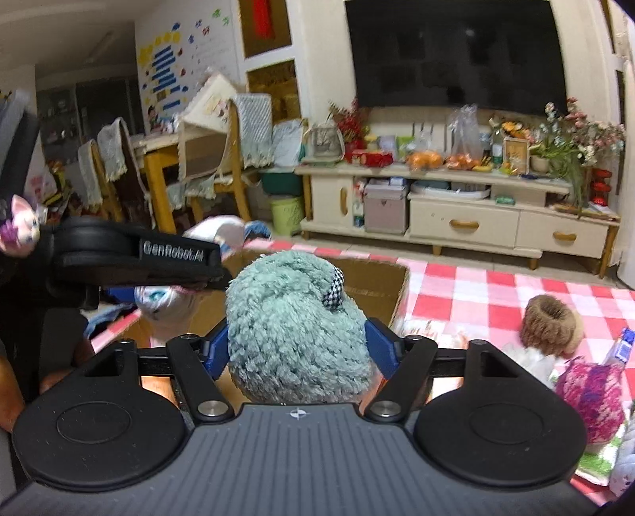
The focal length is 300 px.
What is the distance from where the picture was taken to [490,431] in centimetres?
4.3

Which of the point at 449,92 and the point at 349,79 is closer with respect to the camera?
the point at 449,92

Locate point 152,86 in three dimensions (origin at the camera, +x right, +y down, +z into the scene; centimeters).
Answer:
(-148.8, -163.9, 231.6)

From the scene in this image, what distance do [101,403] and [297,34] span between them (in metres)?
1.925

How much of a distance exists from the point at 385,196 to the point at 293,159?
648 mm

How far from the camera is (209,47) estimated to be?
5.912 ft

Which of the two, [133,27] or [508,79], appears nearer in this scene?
[508,79]

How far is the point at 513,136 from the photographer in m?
1.042

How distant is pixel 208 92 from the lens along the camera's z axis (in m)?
1.331

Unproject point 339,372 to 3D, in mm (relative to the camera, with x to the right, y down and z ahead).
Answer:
(14, 47, 107)

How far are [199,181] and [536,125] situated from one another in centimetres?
186.6

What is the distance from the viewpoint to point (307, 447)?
4.6 cm

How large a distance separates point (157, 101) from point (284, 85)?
4.958 ft

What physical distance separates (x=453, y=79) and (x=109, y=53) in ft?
12.315

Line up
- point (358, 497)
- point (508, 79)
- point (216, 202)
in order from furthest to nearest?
1. point (216, 202)
2. point (508, 79)
3. point (358, 497)

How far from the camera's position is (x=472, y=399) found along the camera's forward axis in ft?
0.176

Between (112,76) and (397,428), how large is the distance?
4453mm

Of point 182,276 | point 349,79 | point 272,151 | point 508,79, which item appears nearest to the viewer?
point 182,276

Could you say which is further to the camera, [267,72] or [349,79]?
[267,72]

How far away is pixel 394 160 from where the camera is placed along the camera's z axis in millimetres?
1329

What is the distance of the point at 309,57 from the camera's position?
4.825 ft

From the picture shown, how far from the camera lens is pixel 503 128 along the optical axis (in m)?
1.063

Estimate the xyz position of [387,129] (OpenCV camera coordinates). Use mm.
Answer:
(448, -650, 1426)
